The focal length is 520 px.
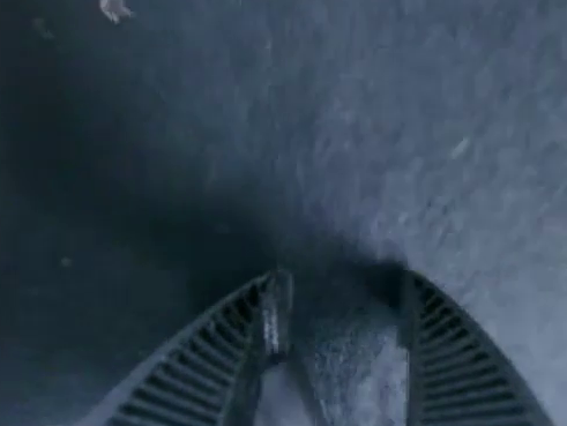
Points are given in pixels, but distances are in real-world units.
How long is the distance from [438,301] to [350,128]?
44mm

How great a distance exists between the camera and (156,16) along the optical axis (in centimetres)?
12.3

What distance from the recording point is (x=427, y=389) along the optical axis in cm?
9.0

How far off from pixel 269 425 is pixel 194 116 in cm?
7.4

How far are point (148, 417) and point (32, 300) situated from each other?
0.06 meters

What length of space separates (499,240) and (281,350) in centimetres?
5.8

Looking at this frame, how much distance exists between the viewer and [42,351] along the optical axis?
13.5cm

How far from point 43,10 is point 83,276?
6.3 cm

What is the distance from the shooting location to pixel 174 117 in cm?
12.5

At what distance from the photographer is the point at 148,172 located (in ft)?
0.42

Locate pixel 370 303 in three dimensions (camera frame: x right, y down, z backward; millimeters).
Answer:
(21, 22, -126)

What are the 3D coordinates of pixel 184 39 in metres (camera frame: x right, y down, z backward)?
(-0.023, -0.040, -0.123)

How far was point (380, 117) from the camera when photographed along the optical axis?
12.1 centimetres

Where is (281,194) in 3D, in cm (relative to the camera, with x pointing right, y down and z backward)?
(-0.1, -0.4, -12.5)

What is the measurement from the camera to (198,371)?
98 millimetres

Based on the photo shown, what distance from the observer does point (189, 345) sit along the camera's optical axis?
0.10 m

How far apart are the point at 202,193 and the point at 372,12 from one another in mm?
58

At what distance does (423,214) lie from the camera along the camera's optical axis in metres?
0.12
